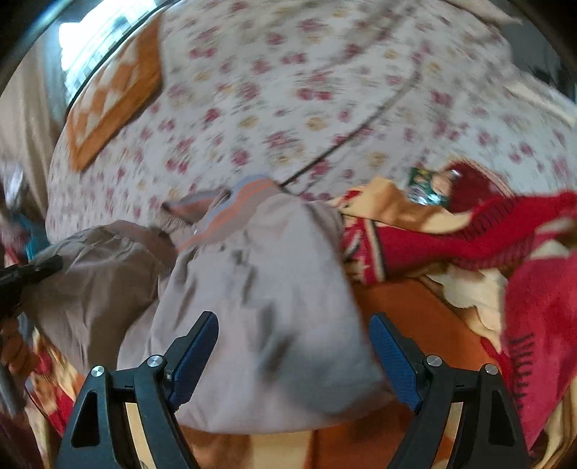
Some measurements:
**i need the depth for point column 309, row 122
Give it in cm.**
Around 27.0 centimetres

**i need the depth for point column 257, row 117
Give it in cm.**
Around 28.6 centimetres

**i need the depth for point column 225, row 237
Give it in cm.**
Around 27.1 centimetres

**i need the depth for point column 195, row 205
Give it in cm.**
Around 31.7 centimetres

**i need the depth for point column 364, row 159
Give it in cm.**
Around 27.4 centimetres

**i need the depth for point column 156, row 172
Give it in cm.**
Around 34.3 centimetres

